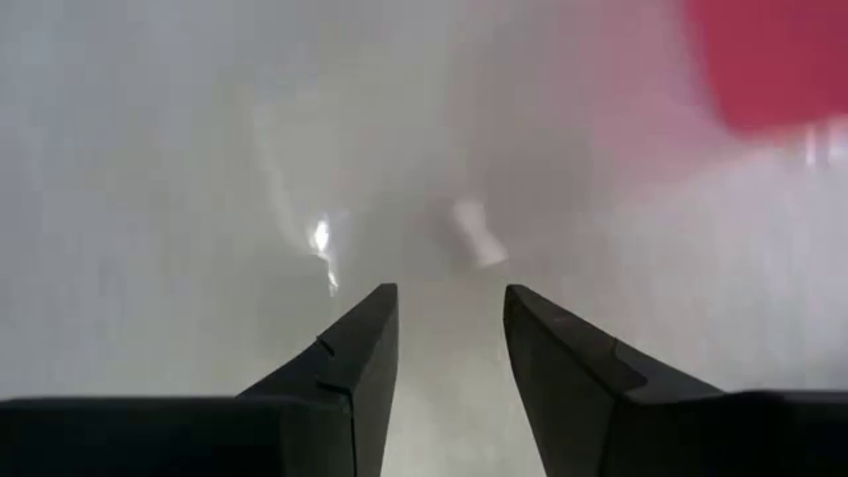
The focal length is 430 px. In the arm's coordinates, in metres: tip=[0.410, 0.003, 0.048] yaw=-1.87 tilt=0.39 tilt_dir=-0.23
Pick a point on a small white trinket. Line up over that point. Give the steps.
Small white trinket: pixel (473, 235)
Spot straight below the gripper: (455, 293)
Gap right in the picture ≈ 0.007 m
Gap up in the picture ≈ 0.022 m
Picture right, in the arm's axes = (cos(yaw), sin(yaw)) = (cos(-1.87), sin(-1.87)) = (-0.295, -0.956)
Picture up, in the arm's axes = (-sin(yaw), cos(yaw)) = (0.956, -0.295)
Move = gap right × picture right + gap up × picture up = 0.007 × (-0.295, -0.956) + 0.022 × (0.956, -0.295) = (0.019, -0.013) m
New position = tip + move = (0.410, 0.003) + (0.019, -0.013) = (0.429, -0.010) m
Distance to move = √(0.019² + (-0.013)²) = 0.023 m
Lined up already (within 0.02 m)? 0.023 ≥ 0.02, so no
